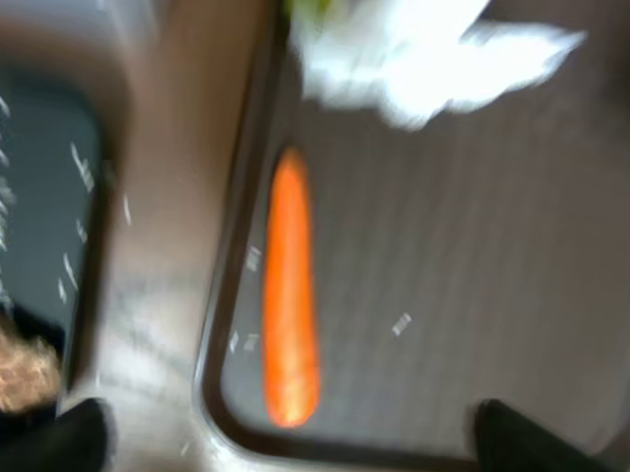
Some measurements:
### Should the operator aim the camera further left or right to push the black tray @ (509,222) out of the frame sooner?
left

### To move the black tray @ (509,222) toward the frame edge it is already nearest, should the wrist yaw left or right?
left

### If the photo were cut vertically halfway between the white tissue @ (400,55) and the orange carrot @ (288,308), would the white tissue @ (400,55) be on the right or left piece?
right

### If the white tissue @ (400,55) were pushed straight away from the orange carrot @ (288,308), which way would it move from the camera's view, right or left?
right

